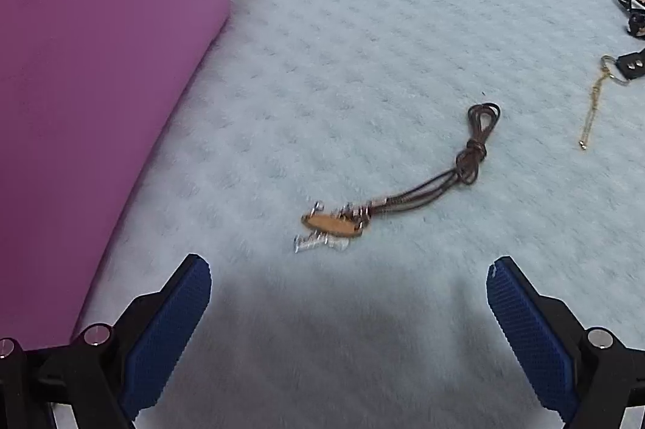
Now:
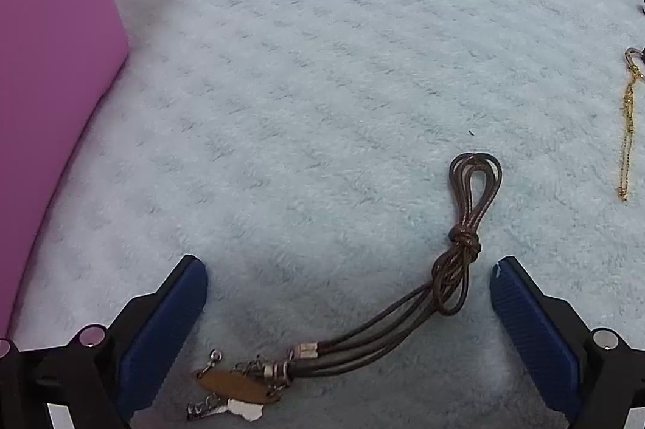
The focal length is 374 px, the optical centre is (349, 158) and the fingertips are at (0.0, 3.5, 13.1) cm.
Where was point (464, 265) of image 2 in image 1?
[476, 162]
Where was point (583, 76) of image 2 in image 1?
[565, 70]
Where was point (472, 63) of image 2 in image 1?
[485, 51]
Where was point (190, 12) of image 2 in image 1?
out of view
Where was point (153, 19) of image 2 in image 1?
out of view
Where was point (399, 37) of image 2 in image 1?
[436, 29]
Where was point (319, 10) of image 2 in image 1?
[380, 3]
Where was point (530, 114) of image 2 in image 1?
[522, 88]
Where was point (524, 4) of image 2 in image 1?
[526, 14]
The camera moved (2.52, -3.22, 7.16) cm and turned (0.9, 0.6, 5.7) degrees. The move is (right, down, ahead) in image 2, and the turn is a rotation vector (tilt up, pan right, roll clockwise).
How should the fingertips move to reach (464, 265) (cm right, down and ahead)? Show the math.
Same point in image 1: (476, 162)
Lens distortion: small
Without the rotation = (476, 162) rotated by (-0.9, -0.6, -5.7) degrees = (472, 155)
Parallax in y = 155 - 265 = -110 px
Pixels from centre = 155 - 158 = -3 px
Depth = (focal length * move down - pixels from centre * move ahead) / parallax = (374 * (-3.22) - (-3) * 7.16) / (-110) = (-1204.28 - (-21.48)) / (-110) = -1182.8 / (-110) = 10.8 cm
Right of the camera ~ 3.5 cm
Down from the camera ~ 3.3 cm
From the fingertips = (right, down, depth) - fingertips = (3.5, 3.3, 10.8) - (0.0, 3.5, 13.1) = (3.5, -0.2, -2.3) cm
Is that point where the fingertips would close? maybe
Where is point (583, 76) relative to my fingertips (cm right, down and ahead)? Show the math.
Same point in image 1: (565, 70)
Lens distortion: too large to triangulate
Depth ~ 15.4 cm
Right of the camera ~ 11.4 cm
Down from the camera ~ -4.0 cm
From the fingertips = (right, down, depth) - fingertips = (11.4, -4.0, 15.4) - (0.0, 3.5, 13.1) = (11.4, -7.5, 2.3) cm
Is that point where the fingertips would close? no
